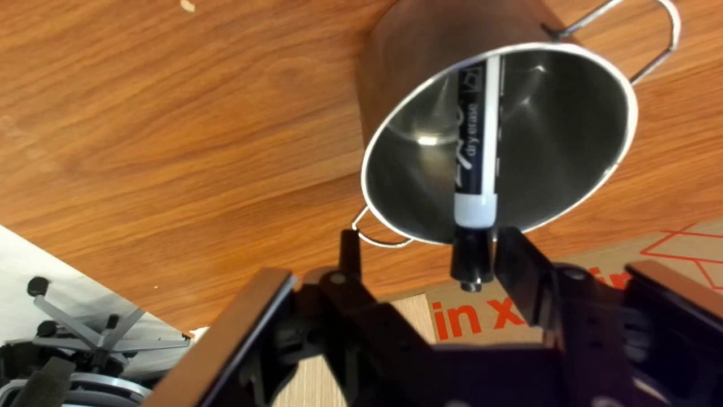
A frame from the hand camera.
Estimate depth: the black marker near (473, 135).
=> ~15.0 cm
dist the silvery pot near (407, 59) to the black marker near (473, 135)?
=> ~3.7 cm
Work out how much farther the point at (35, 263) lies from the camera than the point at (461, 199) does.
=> ~148.5 cm
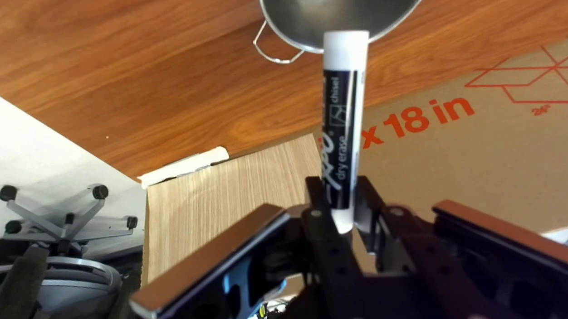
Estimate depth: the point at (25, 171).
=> ~162.3 cm
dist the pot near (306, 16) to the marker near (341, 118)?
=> ~10.9 cm
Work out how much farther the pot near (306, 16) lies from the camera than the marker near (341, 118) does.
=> ~7.6 cm
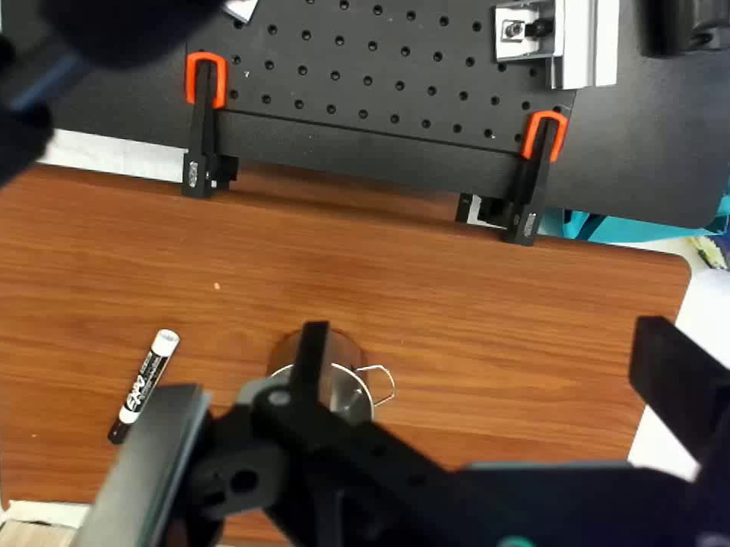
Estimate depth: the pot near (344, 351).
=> ~45.7 cm
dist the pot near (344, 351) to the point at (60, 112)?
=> ~28.8 cm
